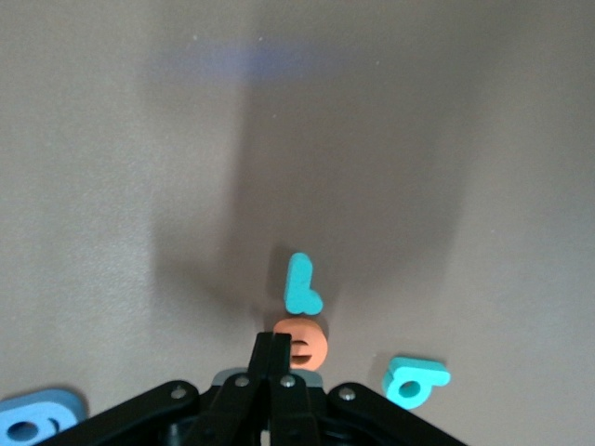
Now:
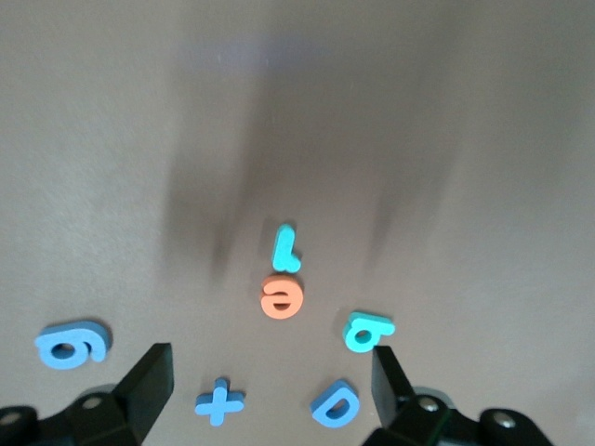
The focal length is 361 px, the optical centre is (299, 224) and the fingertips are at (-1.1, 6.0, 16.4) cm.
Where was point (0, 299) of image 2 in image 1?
out of view
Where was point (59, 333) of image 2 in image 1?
[18, 408]
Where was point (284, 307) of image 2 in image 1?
[303, 359]
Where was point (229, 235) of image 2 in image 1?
[226, 270]
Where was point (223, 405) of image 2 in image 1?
out of view
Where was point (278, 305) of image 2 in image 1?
[296, 357]
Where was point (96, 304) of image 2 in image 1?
[65, 367]
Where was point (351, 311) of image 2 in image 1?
[392, 357]
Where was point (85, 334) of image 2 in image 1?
[51, 408]
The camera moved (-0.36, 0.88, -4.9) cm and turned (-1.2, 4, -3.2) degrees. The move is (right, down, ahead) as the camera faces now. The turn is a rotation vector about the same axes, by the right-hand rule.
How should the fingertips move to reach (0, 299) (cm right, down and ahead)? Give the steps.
Same point in image 1: out of view, so can't triangulate
Depth by eye ~ 18.8 cm
Right of the camera ~ -15.8 cm
Down from the camera ~ 4.0 cm
From the fingertips = (right, down, depth) - fingertips = (-15.8, 4.0, 18.8) - (-1.1, 6.0, 16.4) = (-14.7, -2.0, 2.4) cm
Between the fingers? no
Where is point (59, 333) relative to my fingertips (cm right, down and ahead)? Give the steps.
Same point in image 1: (18, 408)
Lens distortion: small
Without the rotation = (18, 408) rotated by (1.2, -4, 3.2) degrees = (-32, 392)
Parallax in x = -32 - 59 = -91 px
Pixels from centre = -32 - 299 = -331 px
Depth = (focal length * move right - pixels from centre * move ahead) / parallax = (361 * (-0.36) - (-331) * (-4.9)) / (-91) = (-129.96 - 1621.9) / (-91) = -1751.86 / (-91) = 19.3 cm
Right of the camera ~ -13.1 cm
Down from the camera ~ 5.9 cm
From the fingertips = (right, down, depth) - fingertips = (-13.1, 5.9, 19.3) - (-1.1, 6.0, 16.4) = (-12.0, -0.1, 2.9) cm
Between the fingers? no
